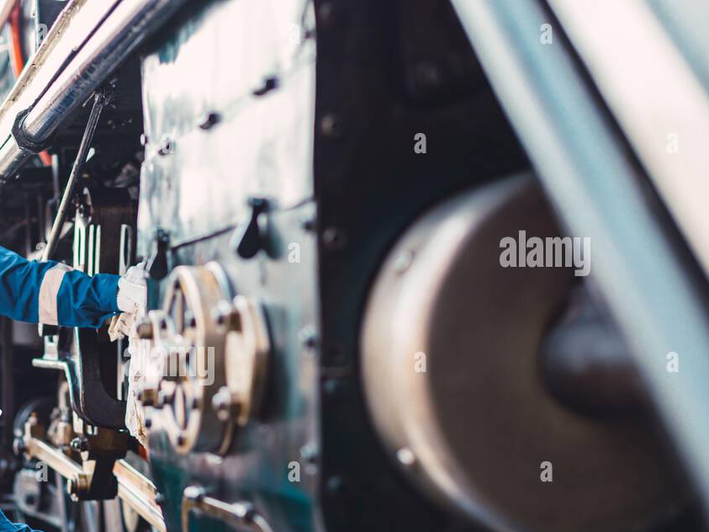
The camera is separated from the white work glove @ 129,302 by 342.7cm.
